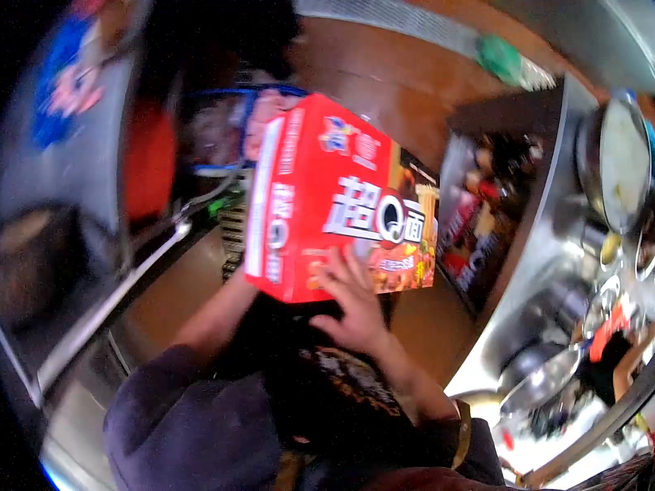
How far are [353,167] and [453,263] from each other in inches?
29.30

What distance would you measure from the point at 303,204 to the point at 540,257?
516mm

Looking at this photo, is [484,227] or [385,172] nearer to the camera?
[385,172]

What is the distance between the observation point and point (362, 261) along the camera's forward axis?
1.267ft

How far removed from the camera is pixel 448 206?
0.935 metres

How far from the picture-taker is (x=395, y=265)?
467mm

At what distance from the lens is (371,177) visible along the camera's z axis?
1.309 feet

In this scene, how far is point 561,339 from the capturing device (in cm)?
46.4

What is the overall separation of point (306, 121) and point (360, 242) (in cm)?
20.2

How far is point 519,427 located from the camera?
1.164m

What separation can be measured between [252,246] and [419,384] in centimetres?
35.5

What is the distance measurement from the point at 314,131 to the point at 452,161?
0.795 m

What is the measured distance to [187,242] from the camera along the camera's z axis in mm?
983

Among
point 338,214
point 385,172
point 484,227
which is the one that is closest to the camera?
point 338,214

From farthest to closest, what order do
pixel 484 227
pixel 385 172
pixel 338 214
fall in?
pixel 484 227, pixel 385 172, pixel 338 214

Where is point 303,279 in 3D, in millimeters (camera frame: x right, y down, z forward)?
(-32, 44, 324)

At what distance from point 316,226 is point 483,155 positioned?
0.818m

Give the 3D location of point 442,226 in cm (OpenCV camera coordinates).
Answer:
(47.8, -8.1, 97.0)

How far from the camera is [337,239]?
35.8 cm

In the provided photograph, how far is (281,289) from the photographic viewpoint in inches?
12.69

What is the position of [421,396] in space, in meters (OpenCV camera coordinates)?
(0.147, 0.254, 0.341)
